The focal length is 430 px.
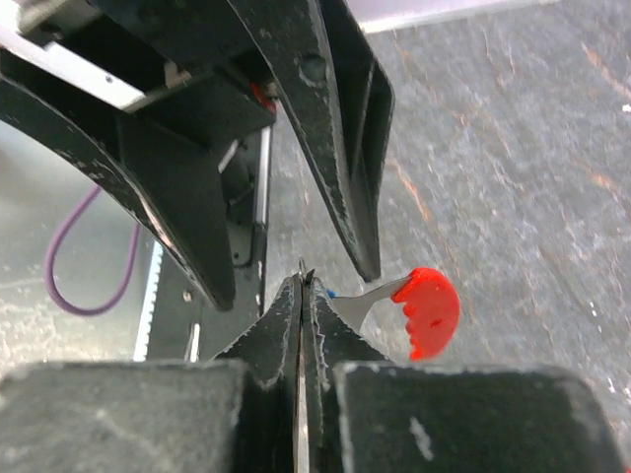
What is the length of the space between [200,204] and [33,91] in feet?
0.245

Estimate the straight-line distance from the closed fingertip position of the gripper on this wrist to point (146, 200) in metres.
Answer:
0.066

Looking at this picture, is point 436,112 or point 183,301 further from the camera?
point 436,112

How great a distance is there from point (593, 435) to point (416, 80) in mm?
530

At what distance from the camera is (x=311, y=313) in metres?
0.107

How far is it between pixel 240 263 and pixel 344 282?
0.109 m

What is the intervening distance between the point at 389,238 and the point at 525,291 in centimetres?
13.0

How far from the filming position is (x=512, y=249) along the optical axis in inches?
15.65

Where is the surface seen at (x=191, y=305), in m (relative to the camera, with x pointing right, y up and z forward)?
(-0.125, -0.070, 0.427)

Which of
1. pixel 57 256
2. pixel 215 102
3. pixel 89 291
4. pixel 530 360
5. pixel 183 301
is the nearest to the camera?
pixel 215 102

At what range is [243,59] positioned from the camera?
0.530 ft

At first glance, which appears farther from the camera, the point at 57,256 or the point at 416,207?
the point at 57,256

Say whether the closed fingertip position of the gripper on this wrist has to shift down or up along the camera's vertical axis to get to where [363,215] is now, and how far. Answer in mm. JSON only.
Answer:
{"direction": "up", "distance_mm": 25}

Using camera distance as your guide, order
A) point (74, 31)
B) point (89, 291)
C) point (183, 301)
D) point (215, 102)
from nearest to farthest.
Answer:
point (74, 31)
point (215, 102)
point (183, 301)
point (89, 291)

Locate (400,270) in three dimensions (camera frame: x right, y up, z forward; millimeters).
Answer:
(81, -32, 409)

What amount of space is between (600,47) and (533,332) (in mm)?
345

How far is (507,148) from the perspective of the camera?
1.465 ft

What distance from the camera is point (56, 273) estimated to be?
481 millimetres

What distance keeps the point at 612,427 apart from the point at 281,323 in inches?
13.56

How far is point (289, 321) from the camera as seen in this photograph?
0.101 metres

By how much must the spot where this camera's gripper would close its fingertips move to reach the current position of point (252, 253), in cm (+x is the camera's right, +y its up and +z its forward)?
(-6.1, -0.1, 29.3)

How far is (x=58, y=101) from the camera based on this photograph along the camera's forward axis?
5.22 inches

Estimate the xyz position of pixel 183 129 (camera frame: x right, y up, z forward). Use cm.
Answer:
(-5.6, 4.6, 18.1)

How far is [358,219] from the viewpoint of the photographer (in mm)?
148

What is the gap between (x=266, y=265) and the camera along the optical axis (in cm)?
43.7

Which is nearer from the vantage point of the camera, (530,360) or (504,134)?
(530,360)

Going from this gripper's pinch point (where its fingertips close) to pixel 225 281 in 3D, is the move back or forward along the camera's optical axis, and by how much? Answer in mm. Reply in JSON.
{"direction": "forward", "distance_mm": 36}
